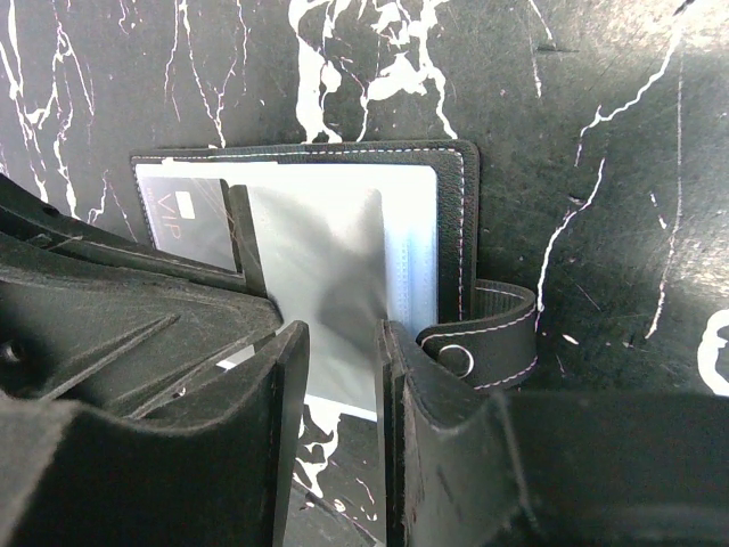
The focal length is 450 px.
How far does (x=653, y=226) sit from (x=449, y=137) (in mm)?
57

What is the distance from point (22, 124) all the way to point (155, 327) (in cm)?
19.9

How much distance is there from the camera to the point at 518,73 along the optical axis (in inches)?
4.42

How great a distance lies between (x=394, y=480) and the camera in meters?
0.09

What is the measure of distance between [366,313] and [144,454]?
0.373 ft

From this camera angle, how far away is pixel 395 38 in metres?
0.13

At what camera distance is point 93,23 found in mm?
193

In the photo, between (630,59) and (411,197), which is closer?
(630,59)

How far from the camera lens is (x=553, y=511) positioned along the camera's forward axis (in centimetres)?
3.0

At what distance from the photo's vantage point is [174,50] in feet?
0.57

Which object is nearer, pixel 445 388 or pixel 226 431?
pixel 226 431

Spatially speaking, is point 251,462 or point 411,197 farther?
point 411,197

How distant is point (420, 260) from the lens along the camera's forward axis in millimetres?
134

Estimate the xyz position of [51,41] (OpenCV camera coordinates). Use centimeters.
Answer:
(-15.1, -11.4, 21.3)

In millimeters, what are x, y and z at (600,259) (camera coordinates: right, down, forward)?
(61, -5, 116)

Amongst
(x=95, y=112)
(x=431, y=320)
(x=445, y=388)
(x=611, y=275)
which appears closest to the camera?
(x=445, y=388)

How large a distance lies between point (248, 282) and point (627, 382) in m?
0.13

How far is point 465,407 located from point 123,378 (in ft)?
0.40

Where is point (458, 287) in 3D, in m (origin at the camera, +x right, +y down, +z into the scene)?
(0.028, 0.003, 0.133)

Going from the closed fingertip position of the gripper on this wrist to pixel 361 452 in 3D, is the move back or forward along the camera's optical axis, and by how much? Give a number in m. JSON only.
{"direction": "forward", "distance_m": 0.041}

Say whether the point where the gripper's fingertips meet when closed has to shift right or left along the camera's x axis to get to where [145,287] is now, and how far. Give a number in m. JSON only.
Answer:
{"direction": "left", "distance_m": 0.061}

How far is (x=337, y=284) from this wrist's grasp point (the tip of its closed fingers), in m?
0.01

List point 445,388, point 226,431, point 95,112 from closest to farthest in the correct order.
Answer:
point 226,431 → point 445,388 → point 95,112

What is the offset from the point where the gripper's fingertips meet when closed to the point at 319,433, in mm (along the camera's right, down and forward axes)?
(-12, 53, 51)

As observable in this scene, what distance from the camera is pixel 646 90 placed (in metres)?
0.10

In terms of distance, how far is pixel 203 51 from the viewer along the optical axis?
0.542 feet

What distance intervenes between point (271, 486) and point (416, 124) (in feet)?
0.33
